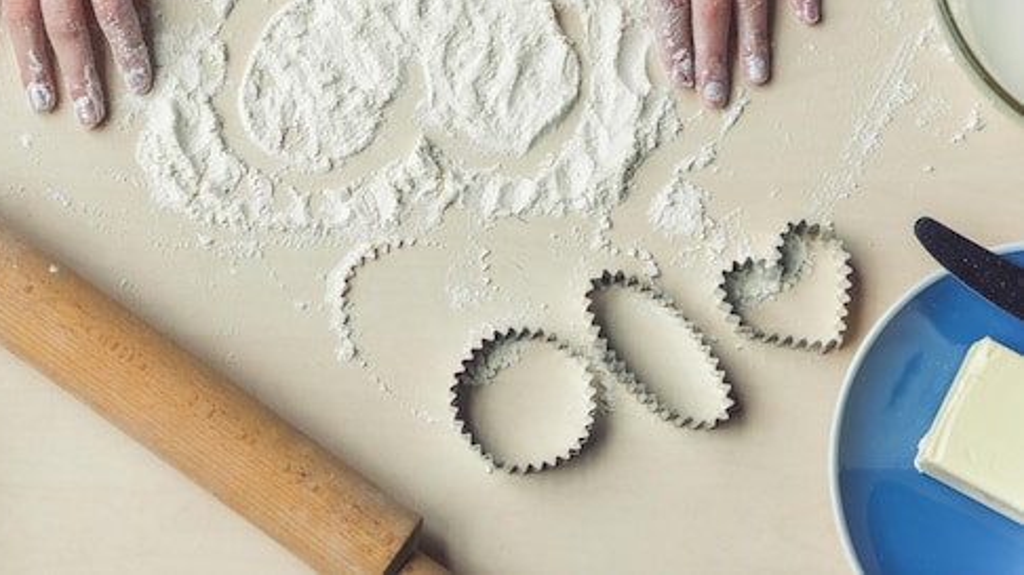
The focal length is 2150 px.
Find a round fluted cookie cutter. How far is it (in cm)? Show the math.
Position in the image: (500, 363)
Opposite edges: (477, 344), (569, 460)
Span in the image = √((569 - 477)² + (460 - 344)²) = 148 px
True span ≈ 6.7 cm
Distance from the camera = focal length · true span / span in the image = 2150 · 6.7 / 148 = 97.3 cm
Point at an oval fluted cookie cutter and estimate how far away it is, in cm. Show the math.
Position in the image: (650, 373)
Opposite edges: (597, 279), (717, 424)
Span in the image = √((717 - 597)² + (424 - 279)²) = 188 px
True span ≈ 8.5 cm
Distance from the camera = focal length · true span / span in the image = 2150 · 8.5 / 188 = 97.2 cm
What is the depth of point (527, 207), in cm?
99.0
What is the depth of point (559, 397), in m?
0.975
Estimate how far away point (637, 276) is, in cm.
98.2
